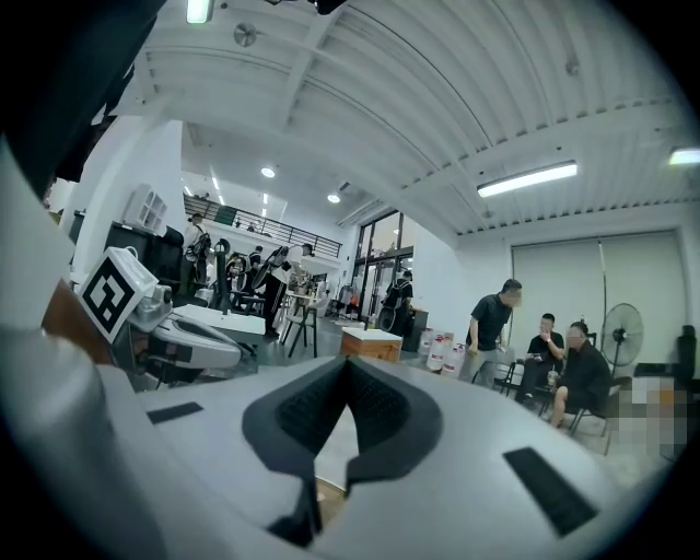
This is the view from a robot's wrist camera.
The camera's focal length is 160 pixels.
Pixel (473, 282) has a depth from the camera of 285.8 cm.
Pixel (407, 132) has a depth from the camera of 138.4 cm.
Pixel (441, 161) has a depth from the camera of 162.8 cm.
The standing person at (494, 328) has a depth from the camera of 147.4 cm.
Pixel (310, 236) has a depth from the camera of 787.3 cm.
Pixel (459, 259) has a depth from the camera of 316.9 cm.
